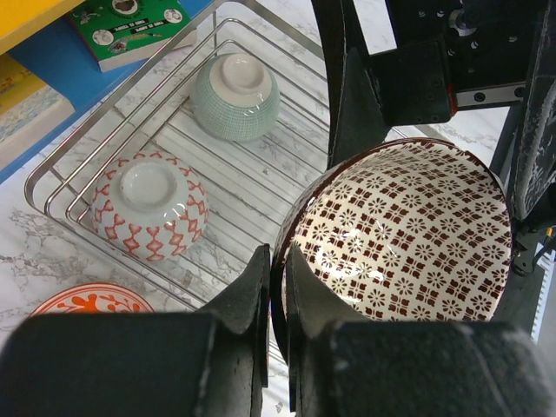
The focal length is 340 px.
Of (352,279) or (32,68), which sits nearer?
(352,279)

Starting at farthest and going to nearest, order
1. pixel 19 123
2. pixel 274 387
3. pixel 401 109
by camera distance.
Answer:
pixel 19 123, pixel 401 109, pixel 274 387

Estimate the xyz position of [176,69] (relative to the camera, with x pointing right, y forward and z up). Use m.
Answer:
(-0.130, 0.413, 0.172)

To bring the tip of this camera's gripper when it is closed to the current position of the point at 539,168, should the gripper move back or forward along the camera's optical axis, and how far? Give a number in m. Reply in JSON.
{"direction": "back", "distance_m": 0.022}

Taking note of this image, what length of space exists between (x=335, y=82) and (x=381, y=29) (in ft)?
1.600

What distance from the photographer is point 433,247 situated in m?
0.176

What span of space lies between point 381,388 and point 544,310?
632 mm

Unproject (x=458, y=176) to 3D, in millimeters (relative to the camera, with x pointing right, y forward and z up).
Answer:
(77, 149, 14)

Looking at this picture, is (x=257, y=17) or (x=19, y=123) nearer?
(x=19, y=123)

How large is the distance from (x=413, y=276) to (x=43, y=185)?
0.373m

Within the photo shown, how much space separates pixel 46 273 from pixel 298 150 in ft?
1.057

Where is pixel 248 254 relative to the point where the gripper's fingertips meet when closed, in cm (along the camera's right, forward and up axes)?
(-3.9, 25.4, -3.4)

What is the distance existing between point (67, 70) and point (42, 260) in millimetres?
215

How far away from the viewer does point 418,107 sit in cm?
21.1

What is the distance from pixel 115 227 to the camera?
0.306m

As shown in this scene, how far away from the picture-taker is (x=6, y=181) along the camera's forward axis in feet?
1.143

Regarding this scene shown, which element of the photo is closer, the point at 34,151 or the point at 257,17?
the point at 34,151

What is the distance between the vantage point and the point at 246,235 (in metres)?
0.409

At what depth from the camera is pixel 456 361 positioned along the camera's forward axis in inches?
1.26

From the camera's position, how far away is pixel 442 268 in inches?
6.85

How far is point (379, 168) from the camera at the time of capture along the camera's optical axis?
0.153 meters

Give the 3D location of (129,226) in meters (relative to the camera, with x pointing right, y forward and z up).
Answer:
(-0.138, 0.305, -0.015)

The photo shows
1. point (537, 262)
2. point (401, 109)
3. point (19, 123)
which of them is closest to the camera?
point (401, 109)

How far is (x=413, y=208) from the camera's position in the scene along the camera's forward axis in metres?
0.173

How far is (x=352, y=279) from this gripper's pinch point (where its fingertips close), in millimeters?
53

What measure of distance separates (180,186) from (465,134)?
19.46 inches

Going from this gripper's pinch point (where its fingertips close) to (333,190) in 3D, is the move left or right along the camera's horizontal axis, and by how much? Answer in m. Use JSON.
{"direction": "right", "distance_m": 0.026}
